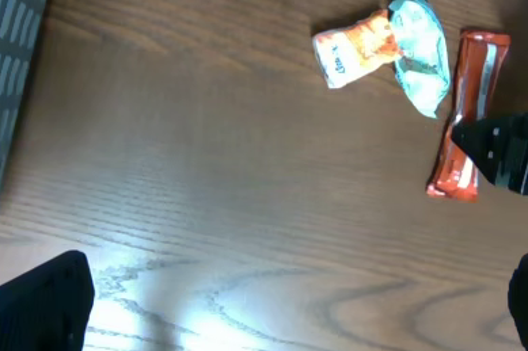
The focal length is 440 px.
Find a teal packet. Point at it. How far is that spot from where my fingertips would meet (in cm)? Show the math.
Where the fingertips would meet: at (293, 278), depth: about 9.5 cm
Teal packet: at (422, 63), depth: about 41.1 cm
Ahead = object depth - fingertip depth = 41.1 - 9.5 = 31.6 cm
Right of the fingertips: about 11.8 cm
Down from the fingertips: about -9.0 cm
Straight-line distance = sqrt(ahead^2 + right^2 + down^2) = sqrt(31.6^2 + 11.8^2 + (-9.0)^2) = 34.9 cm
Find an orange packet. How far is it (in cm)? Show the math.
Location: (482, 53)
Edges: (450, 197), (486, 32)
Span in pixels = sqrt((486 - 450)^2 + (197 - 32)^2) = 169 px
Real span: about 17.3 cm
Distance = focal length * real span / span in pixels = 440 * 17.3 / 169 = 45.0 cm
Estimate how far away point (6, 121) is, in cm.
31.5
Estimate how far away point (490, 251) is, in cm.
47.5
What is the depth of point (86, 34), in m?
0.38
